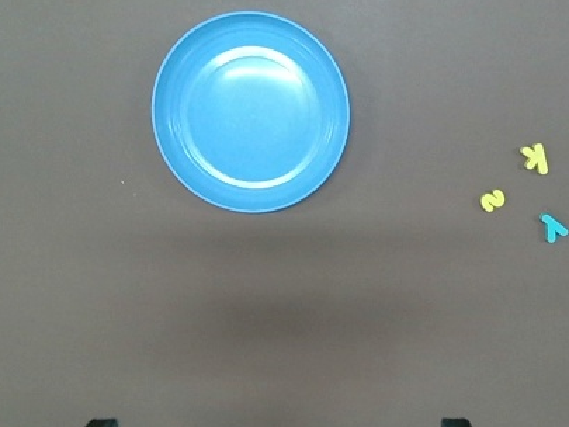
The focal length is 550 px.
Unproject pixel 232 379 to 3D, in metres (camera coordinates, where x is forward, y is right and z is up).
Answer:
(0.628, -0.059, -0.192)

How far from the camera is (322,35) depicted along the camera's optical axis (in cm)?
55.3

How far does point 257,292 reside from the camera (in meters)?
0.607

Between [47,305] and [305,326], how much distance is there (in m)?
0.292

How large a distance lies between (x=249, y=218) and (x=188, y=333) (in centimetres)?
15.1

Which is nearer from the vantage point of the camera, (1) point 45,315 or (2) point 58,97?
(2) point 58,97

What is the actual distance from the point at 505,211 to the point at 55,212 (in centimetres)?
48.7

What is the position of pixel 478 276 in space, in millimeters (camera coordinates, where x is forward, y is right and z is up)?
(589, 215, -69)

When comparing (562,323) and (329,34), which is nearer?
(329,34)

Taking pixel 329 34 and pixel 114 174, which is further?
pixel 114 174

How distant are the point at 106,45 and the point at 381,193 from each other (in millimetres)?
322

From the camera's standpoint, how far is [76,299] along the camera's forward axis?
621 millimetres

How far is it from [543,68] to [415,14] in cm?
14.3

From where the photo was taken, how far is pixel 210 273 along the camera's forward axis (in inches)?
23.87

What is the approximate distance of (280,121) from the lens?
0.567 meters

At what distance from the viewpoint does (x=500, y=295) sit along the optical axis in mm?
592

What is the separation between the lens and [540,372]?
60.5 centimetres

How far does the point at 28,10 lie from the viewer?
56.5 cm

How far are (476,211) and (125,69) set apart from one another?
397mm

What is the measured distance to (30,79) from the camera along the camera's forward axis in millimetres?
578

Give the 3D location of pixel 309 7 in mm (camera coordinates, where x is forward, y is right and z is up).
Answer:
(549, 26, 206)
